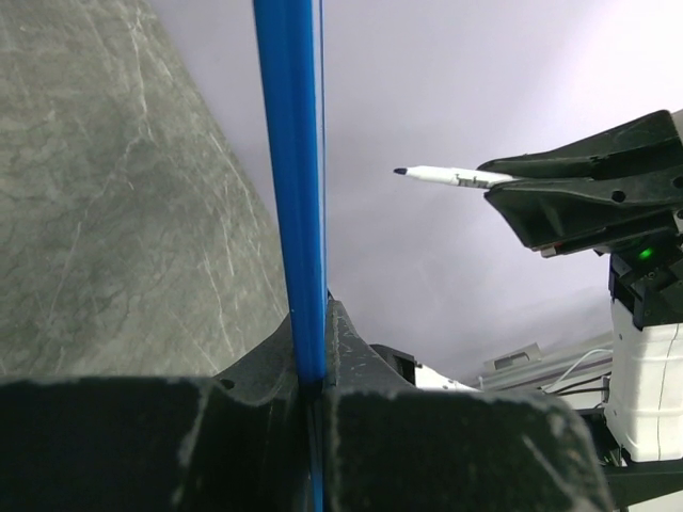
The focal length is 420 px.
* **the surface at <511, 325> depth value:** 75 centimeters
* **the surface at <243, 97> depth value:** 64 centimeters
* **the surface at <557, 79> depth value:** 57 centimeters
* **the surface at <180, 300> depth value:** 41 centimeters
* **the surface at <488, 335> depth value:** 76 centimeters
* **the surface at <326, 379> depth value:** 8 centimeters
